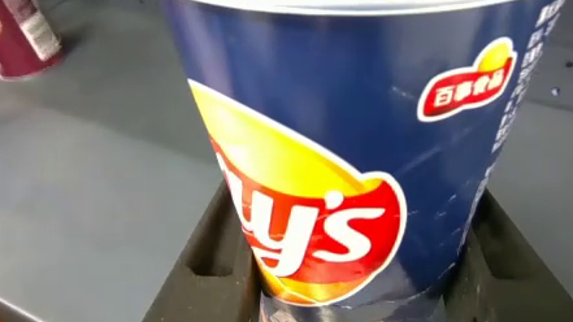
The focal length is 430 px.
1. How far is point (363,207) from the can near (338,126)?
Roughly 16 millimeters
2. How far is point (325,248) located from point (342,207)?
Roughly 11 millimeters
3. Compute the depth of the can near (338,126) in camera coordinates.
Roughly 51 millimeters
